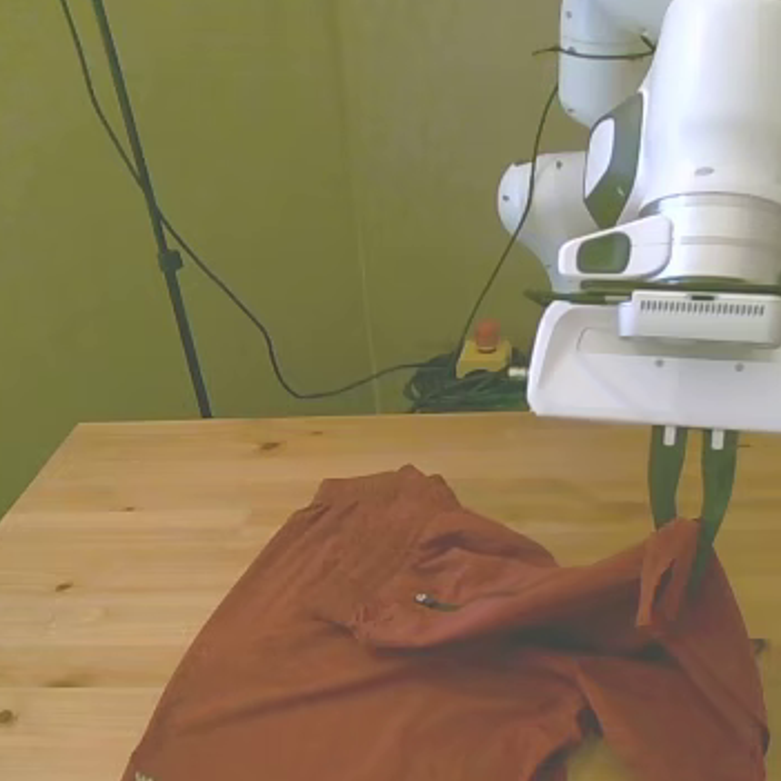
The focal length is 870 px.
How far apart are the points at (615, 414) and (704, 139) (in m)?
0.158
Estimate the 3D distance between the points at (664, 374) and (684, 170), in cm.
11.3
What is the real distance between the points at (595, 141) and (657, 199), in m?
0.099
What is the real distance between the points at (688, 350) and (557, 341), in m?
0.076
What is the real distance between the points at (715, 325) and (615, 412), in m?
0.074
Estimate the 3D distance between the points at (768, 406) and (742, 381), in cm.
2.0
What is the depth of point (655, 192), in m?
0.492
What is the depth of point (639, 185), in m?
0.529
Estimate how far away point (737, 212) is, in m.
0.467
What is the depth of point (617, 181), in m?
0.538
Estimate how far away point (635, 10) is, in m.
0.669
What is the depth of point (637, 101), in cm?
52.9
